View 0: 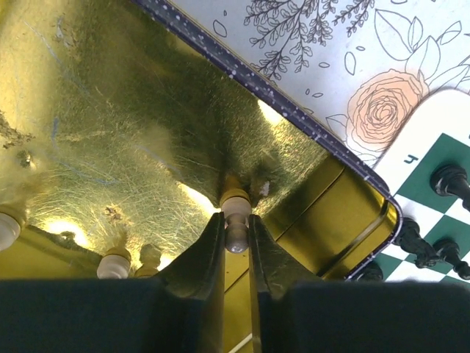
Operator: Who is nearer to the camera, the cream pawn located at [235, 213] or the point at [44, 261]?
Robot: The cream pawn located at [235, 213]
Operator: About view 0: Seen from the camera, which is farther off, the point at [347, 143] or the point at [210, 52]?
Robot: The point at [347, 143]
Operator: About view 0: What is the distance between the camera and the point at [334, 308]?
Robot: 31 millimeters
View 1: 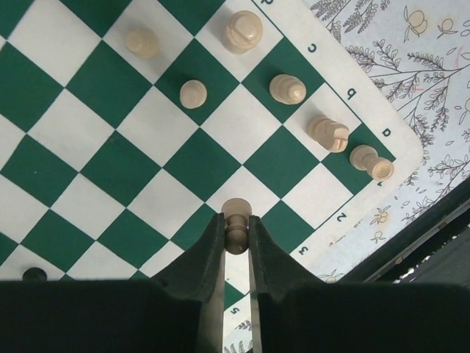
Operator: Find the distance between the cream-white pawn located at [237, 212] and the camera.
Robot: 141 millimeters
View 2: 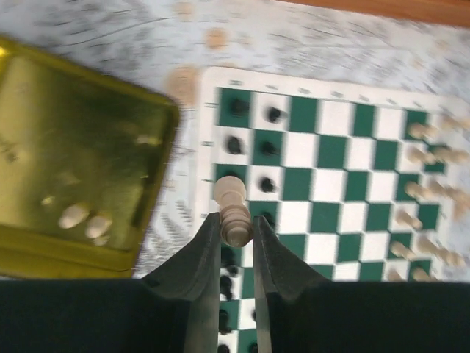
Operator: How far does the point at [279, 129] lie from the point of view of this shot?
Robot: 327 millimeters
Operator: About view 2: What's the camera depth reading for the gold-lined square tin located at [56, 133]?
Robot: 277 millimeters
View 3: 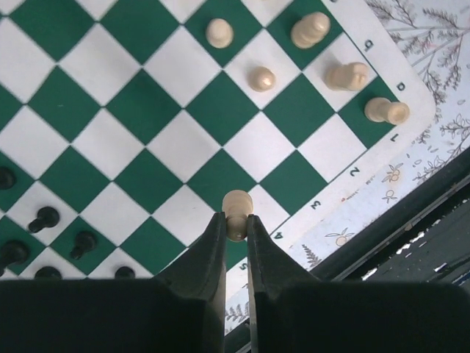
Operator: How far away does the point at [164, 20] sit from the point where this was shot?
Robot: 199 millimeters
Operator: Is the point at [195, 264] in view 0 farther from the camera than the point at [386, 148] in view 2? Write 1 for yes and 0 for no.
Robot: 0
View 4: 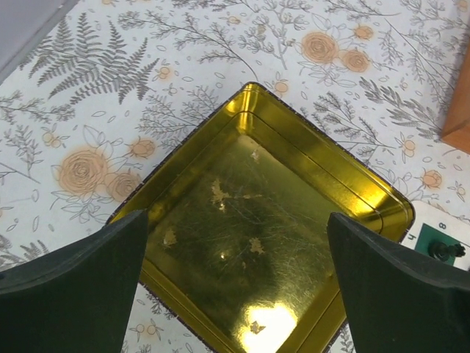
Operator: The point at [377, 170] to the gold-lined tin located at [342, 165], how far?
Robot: 68 millimeters
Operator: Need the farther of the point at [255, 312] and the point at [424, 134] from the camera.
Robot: The point at [424, 134]
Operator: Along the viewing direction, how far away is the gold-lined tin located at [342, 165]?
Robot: 248 millimeters
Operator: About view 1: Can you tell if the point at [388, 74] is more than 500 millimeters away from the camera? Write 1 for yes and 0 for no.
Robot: 0
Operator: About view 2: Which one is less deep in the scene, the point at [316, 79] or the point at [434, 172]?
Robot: The point at [316, 79]
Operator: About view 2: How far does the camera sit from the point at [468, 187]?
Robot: 401 millimeters
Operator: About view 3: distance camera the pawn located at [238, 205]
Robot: 150 millimeters
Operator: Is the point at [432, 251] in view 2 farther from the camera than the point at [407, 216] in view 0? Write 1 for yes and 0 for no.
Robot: 1
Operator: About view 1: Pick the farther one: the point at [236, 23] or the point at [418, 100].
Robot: The point at [418, 100]
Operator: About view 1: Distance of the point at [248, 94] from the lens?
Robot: 195 millimeters
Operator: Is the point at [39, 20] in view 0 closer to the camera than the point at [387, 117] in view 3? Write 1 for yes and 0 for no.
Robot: 1
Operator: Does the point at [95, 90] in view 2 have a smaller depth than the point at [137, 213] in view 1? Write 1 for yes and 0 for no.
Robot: 0
